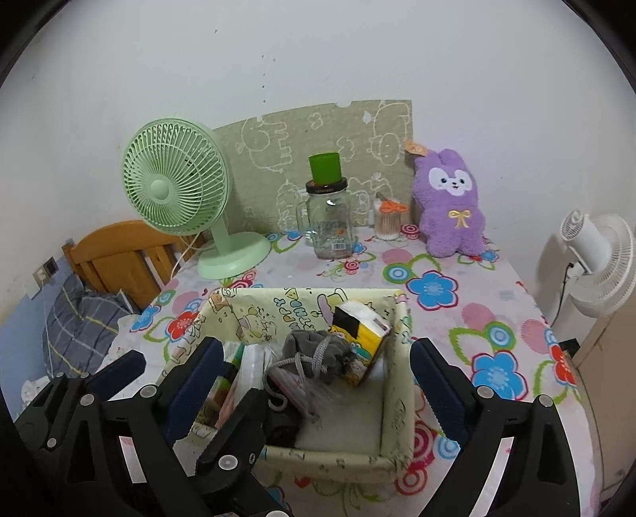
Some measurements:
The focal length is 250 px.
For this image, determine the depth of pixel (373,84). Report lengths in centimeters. Approx. 37.1 centimeters
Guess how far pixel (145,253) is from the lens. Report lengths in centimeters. Approx. 68.5 centimeters
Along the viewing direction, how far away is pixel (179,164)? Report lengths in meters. Approx. 0.295 meters
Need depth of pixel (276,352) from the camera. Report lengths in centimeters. Approx. 22.9 centimeters
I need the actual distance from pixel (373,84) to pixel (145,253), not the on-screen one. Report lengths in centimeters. Approx. 81.9 centimeters
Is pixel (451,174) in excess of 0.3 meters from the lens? Yes
